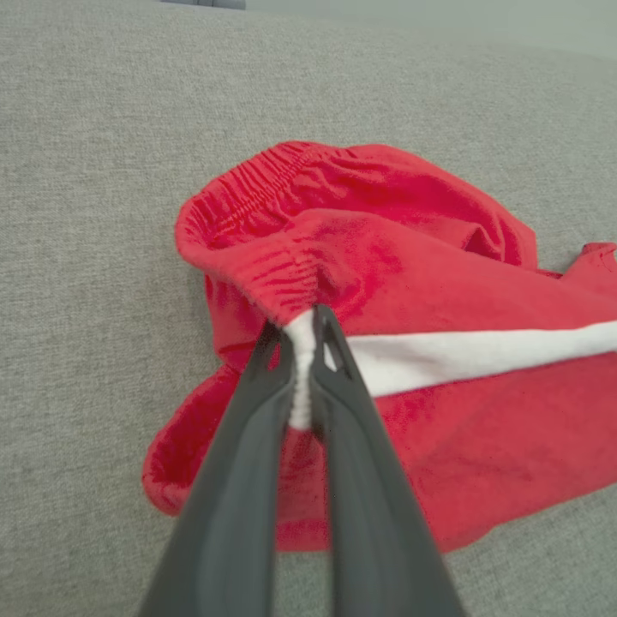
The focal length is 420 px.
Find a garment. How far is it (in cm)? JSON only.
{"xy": [557, 404], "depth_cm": 16.8}
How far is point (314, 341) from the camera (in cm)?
8.8
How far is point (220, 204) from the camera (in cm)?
15.8
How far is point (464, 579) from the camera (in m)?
0.142
